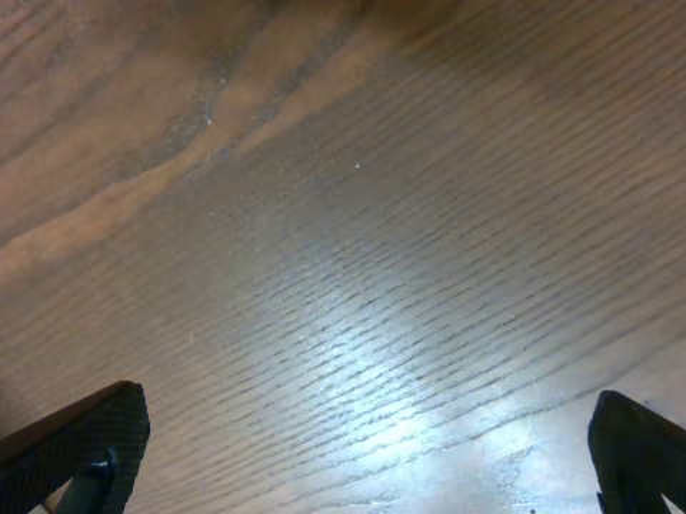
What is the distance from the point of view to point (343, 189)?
0.19 meters

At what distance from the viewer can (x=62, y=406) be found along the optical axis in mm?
234

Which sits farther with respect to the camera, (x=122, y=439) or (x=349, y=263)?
(x=349, y=263)

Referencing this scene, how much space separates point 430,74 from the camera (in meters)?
0.17

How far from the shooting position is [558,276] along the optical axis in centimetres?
18.7

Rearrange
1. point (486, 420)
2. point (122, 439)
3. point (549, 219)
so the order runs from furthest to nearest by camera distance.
point (486, 420), point (549, 219), point (122, 439)

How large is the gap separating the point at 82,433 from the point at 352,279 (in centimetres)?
12.9

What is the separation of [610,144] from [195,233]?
0.17 m

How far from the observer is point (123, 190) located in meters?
0.20

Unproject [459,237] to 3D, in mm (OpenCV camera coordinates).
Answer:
(48, -8, 187)

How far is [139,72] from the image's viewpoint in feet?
0.60

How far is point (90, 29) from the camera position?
0.590 feet

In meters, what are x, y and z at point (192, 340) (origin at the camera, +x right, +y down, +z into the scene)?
(-0.068, 0.038, 0.215)

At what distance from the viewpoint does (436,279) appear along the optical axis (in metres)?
0.19

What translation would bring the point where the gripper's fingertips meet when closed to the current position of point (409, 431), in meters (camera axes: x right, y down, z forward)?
(0.028, 0.048, 0.122)

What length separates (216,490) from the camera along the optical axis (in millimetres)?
239

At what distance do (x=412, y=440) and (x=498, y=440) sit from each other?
0.131 feet

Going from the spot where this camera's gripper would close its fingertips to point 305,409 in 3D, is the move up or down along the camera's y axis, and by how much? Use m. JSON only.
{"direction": "down", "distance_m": 0.037}

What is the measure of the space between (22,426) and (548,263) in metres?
0.27

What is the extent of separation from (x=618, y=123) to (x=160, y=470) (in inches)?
10.29

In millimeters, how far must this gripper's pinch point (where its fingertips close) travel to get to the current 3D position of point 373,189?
110

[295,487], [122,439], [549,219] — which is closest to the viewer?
[122,439]

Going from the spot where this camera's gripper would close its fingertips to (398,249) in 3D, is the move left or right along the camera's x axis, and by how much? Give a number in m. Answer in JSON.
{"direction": "right", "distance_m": 0.019}

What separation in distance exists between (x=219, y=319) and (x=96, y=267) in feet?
0.19

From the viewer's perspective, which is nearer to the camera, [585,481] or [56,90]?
[56,90]

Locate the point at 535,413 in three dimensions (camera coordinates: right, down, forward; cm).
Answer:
(8.8, 7.1, 20.7)

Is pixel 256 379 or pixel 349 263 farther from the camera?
pixel 256 379
